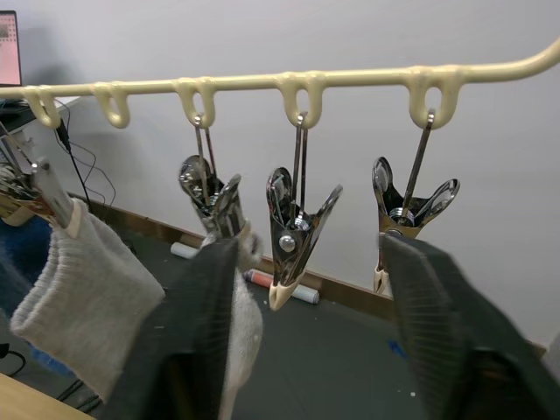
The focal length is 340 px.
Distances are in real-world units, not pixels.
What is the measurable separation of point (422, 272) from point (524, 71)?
0.339ft

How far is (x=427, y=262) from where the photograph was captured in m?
0.080

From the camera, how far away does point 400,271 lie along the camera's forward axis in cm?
8.9

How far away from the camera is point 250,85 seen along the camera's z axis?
0.159m

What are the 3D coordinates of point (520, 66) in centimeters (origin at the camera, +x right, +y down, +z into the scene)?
(9.1, -5.4, 12.8)

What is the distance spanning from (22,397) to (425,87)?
40.0 cm

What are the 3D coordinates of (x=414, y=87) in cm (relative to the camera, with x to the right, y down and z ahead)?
(5.2, -4.8, 13.3)

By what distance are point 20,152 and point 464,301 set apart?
0.682 feet

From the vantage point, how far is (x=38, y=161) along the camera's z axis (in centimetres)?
17.9

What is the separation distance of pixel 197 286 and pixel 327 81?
10.1cm

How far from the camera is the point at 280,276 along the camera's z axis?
0.194 metres

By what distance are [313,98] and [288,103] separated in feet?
0.040

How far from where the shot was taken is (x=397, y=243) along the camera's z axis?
0.093 m

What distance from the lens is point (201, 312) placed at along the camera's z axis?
0.068 metres

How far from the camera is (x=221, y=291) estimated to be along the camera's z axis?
77 millimetres

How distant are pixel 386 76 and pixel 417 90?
0.049ft

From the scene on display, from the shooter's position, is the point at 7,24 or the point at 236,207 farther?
the point at 7,24

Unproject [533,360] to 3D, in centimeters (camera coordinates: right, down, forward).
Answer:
(4.5, 2.7, 6.0)

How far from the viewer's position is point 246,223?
7.91 inches
